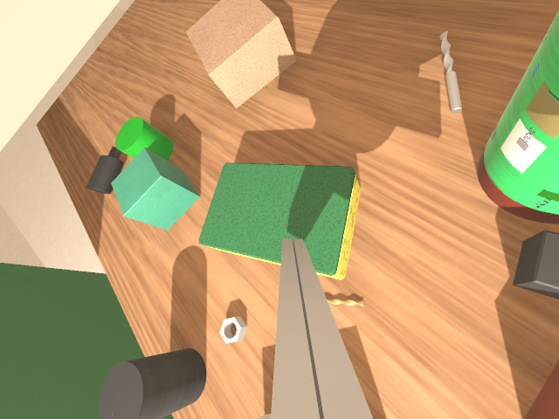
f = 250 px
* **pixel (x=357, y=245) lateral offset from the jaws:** right by 46 millimetres
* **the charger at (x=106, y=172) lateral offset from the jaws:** left by 214 millimetres
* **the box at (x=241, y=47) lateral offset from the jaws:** left by 40 millimetres
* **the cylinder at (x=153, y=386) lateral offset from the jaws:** left by 82 millimetres
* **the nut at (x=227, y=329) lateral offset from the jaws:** left by 46 millimetres
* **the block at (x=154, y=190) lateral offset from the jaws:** left by 113 millimetres
